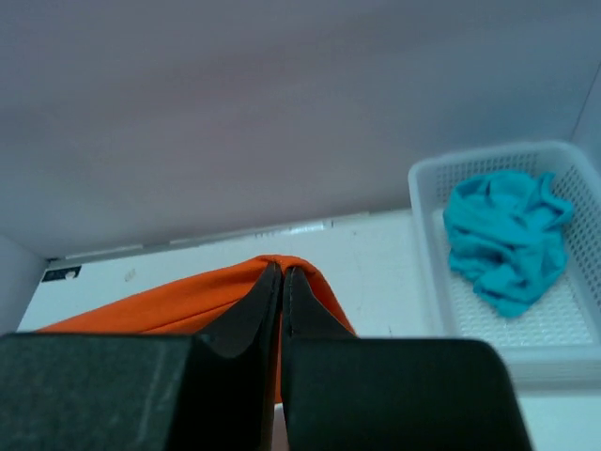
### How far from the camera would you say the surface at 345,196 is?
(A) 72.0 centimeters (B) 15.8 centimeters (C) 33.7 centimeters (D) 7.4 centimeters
(A) 72.0 centimeters

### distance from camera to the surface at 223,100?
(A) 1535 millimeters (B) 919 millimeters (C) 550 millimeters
(C) 550 millimeters

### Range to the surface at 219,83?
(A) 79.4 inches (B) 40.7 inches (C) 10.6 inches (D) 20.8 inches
(D) 20.8 inches

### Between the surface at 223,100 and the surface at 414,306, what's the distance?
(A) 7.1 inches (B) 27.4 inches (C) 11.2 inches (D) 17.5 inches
(D) 17.5 inches

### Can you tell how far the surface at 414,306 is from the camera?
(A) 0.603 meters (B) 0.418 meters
(A) 0.603 meters

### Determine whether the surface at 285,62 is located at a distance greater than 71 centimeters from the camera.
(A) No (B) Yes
(A) No

